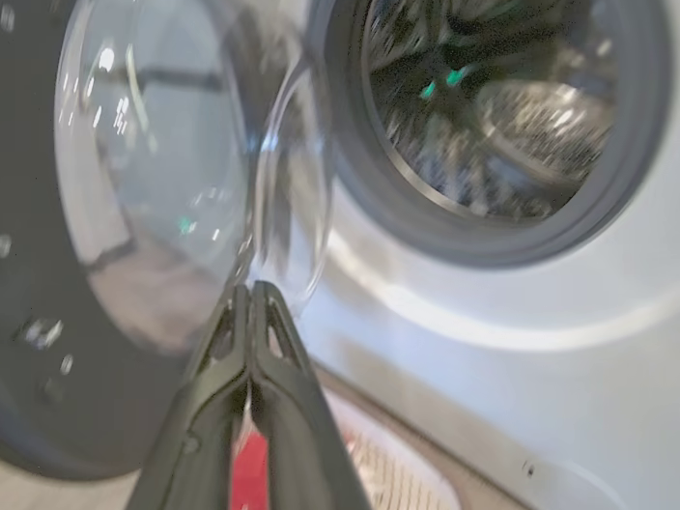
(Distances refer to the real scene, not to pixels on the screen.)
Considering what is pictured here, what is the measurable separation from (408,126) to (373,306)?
0.238 metres

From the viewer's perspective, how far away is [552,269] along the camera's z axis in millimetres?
453

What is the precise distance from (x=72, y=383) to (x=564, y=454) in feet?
1.617

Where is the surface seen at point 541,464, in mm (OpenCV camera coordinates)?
(212, 225, 572)

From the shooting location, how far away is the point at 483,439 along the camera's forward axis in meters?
0.620

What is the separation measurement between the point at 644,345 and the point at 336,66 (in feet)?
1.251

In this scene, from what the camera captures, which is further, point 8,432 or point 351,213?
point 351,213

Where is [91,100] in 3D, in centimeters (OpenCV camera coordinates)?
(-13.2, -8.2, 22.8)

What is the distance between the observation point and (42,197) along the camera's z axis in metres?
0.202

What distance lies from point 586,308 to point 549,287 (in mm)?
34

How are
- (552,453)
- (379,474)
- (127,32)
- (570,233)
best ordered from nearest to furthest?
(127,32) < (570,233) < (552,453) < (379,474)

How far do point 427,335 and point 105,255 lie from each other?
42.4 cm

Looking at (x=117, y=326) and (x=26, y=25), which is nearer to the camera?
(x=26, y=25)

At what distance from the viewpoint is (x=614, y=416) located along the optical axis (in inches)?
18.35

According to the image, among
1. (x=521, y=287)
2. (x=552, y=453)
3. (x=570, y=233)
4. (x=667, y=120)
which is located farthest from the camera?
(x=552, y=453)

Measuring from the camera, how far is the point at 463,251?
514 mm

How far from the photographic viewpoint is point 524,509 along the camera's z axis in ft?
2.069

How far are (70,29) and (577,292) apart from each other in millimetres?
430

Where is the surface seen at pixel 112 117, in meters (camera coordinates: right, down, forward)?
(-0.125, -0.076, 0.240)

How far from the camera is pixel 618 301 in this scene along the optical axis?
1.371 ft

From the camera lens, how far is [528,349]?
492 millimetres

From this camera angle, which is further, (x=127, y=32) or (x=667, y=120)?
(x=667, y=120)

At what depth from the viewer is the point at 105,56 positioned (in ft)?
0.768
